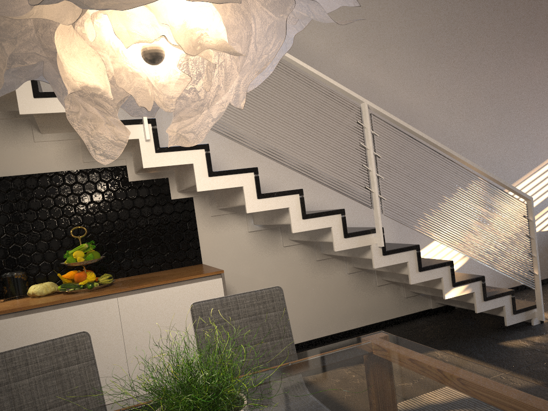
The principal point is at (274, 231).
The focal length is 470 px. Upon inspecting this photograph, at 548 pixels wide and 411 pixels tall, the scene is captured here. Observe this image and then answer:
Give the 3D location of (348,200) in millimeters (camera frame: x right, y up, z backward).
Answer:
(674, 281, -4278)

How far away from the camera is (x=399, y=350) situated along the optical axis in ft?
5.59

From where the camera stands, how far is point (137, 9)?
0.99m

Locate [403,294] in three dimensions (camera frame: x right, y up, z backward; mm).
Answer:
(1237, -601, -4518)

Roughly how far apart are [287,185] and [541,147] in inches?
122

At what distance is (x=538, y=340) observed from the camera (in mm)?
3587

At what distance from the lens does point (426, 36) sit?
4593 mm

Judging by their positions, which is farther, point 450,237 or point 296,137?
point 450,237

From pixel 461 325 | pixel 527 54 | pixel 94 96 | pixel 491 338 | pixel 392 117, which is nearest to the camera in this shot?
pixel 94 96

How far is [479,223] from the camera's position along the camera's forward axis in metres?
3.62

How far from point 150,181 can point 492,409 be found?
9.68ft

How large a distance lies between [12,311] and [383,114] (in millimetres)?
2658

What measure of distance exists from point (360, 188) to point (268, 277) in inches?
47.6

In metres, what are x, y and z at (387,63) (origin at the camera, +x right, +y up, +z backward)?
(1.06, 1.57, -4.42)

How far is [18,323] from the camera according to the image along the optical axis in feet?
9.00

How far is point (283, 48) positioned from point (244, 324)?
1.18m

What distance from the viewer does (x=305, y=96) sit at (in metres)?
3.06

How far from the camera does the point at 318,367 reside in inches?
64.4

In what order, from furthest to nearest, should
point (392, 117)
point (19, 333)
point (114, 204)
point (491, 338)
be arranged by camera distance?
point (491, 338)
point (114, 204)
point (392, 117)
point (19, 333)

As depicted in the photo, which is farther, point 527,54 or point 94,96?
point 527,54

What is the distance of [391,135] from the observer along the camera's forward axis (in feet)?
10.9

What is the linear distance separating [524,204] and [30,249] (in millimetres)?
3755

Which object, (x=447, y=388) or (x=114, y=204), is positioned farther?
(x=114, y=204)
